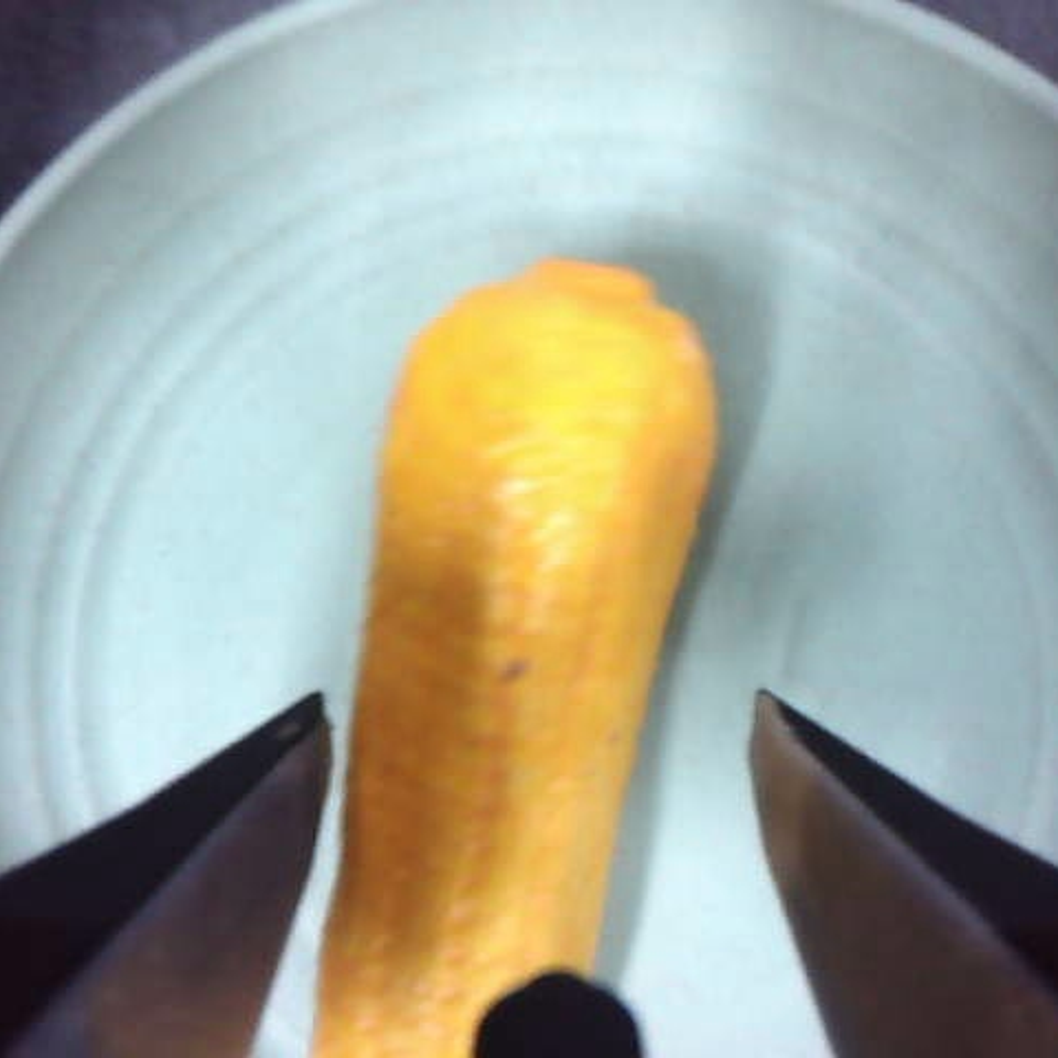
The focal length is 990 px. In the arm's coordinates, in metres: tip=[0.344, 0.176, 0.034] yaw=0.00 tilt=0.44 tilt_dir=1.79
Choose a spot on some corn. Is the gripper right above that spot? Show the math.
Corn: pixel (527, 662)
Going straight down, the gripper lands at: (541, 718)
Offset right in the image ≈ 0.000 m
Offset up in the image ≈ 0.009 m
Image right, in the arm's axes = (cos(yaw), sin(yaw)) = (cos(0.00), sin(0.00)) = (1.000, 0.000)
Image up, in the arm's axes = (-sin(yaw), cos(yaw)) = (0.000, 1.000)
Move = offset right × image right + offset up × image up = 0.000 × (1.000, 0.000) + 0.009 × (0.000, 1.000) = (0.000, 0.009) m
Goal = tip + move = (0.344, 0.176) + (0.000, 0.009) = (0.344, 0.185) m
Length of the move = √(0.000² + 0.009²) = 0.009 m
Lined up (within 0.02 m)? 0.009 < 0.02, so yes
